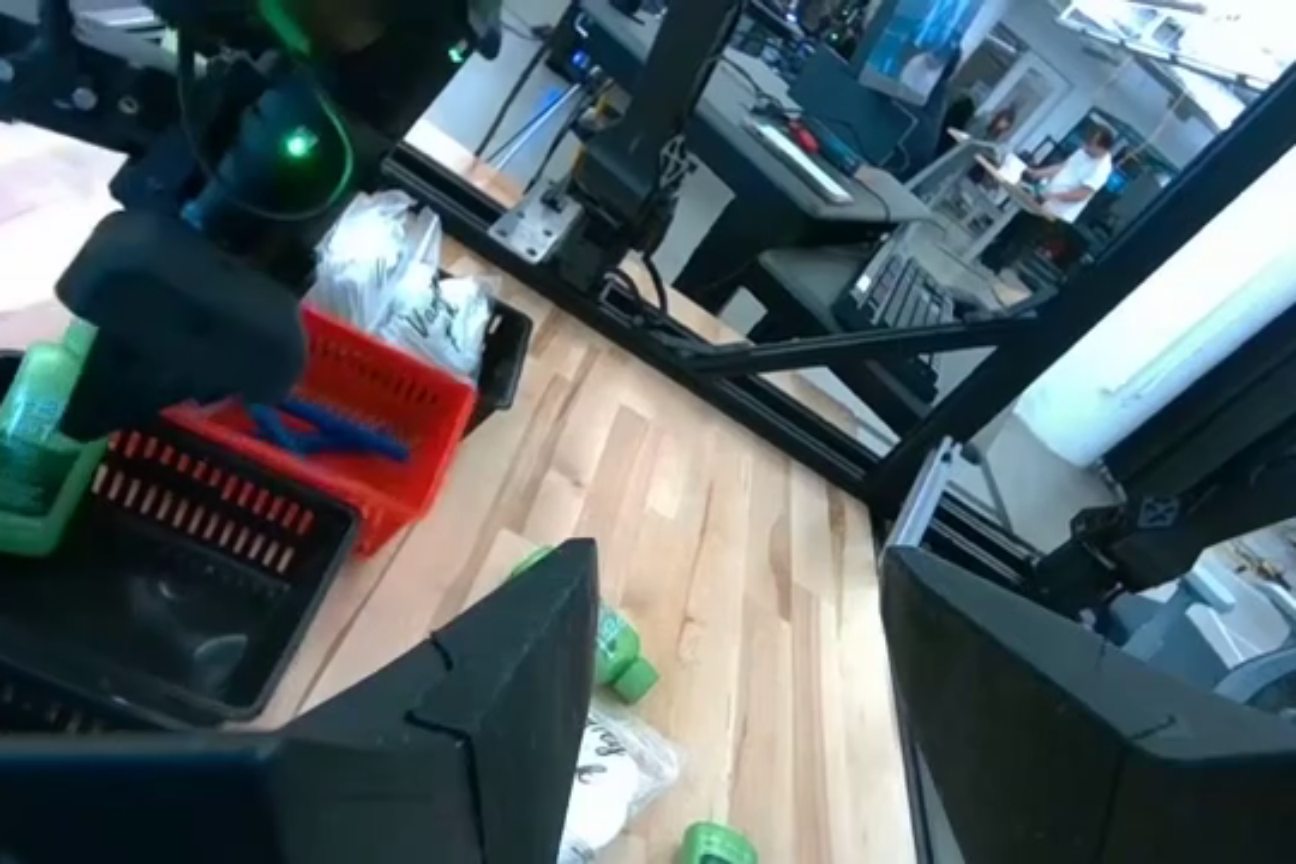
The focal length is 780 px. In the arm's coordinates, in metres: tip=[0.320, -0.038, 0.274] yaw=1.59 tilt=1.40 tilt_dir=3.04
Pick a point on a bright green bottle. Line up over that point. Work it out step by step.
Bright green bottle: at (30, 445)
Spot straight below the gripper: below the picture
Error right in the picture ~ -0.157 m
Error up in the picture ~ 0.158 m
Picture right, in the arm's axes = (cos(yaw), sin(yaw)) = (cos(1.59), sin(1.59)) = (-0.019, 1.000)
Picture up, in the arm's axes = (-sin(yaw), cos(yaw)) = (-1.000, -0.019)
Move = error right * picture right + error up * picture up = -0.157 * (-0.019, 1.000) + 0.158 * (-1.000, -0.019) = (-0.155, -0.160) m
Target = tip + move = (0.320, -0.038) + (-0.155, -0.160) = (0.165, -0.198) m
Length of the move = sqrt((-0.155)**2 + (-0.160)**2) = 0.223 m
Already lined up (within 0.02 m)? 0.223 >= 0.02, so no
